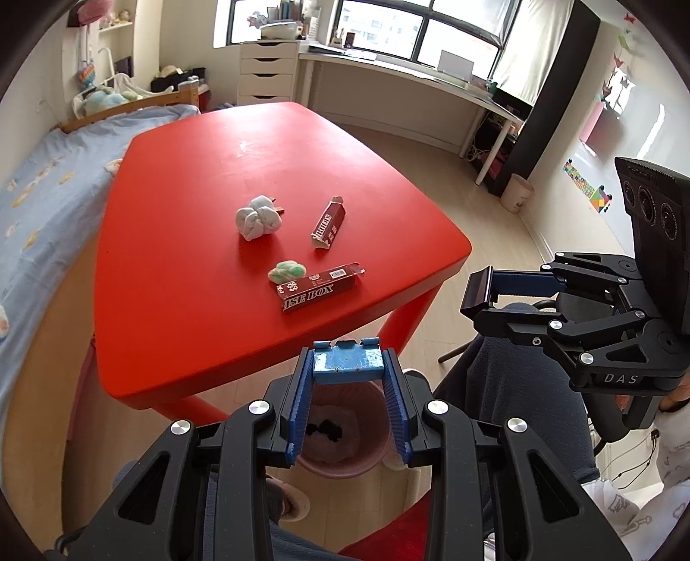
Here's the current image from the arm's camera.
the white crumpled wad at (258, 217) camera range (cm): 28
the red table at (207, 207) depth (from camera) (cm): 32
the white crumpled wad at (258, 217) ↔ the pink bin at (341, 432) distance (cm): 54
Euclidean distance the small green-white wad at (287, 271) to the short dark red box at (328, 223) (cm): 9
